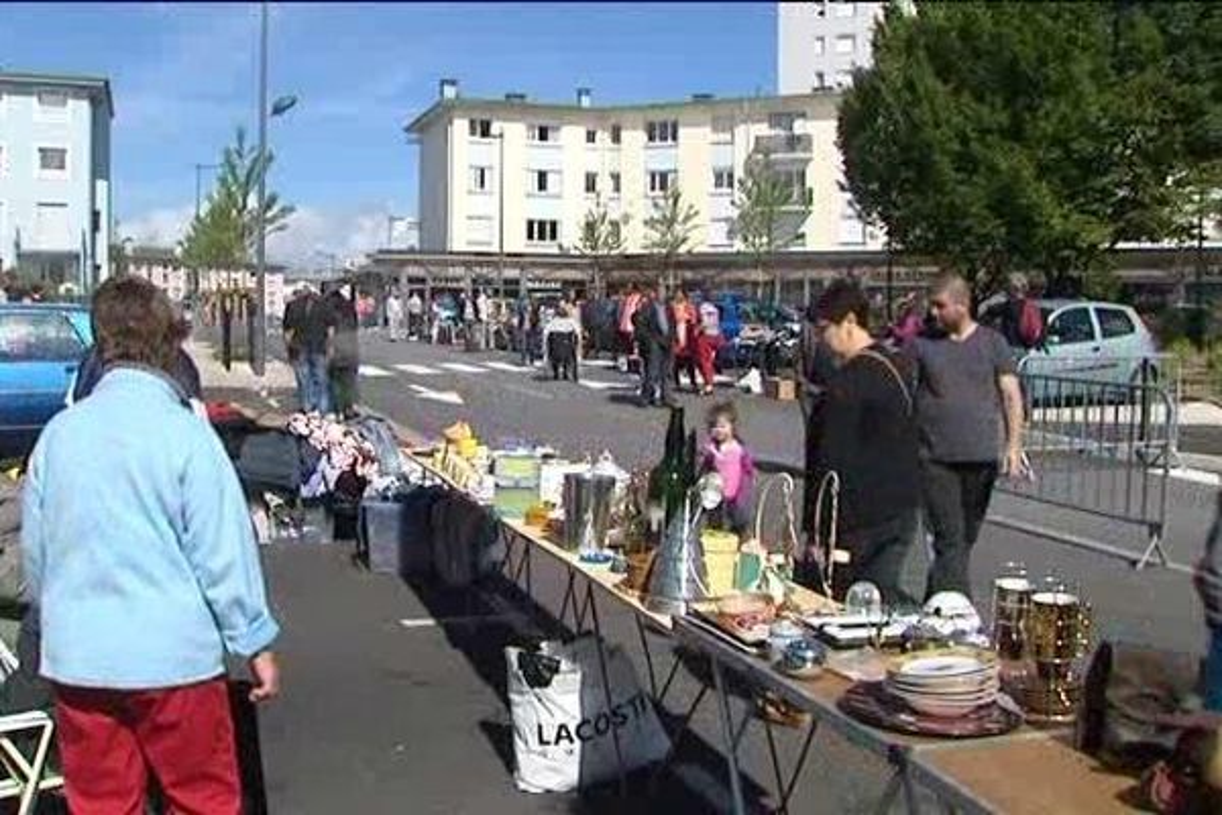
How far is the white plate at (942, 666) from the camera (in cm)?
340.0
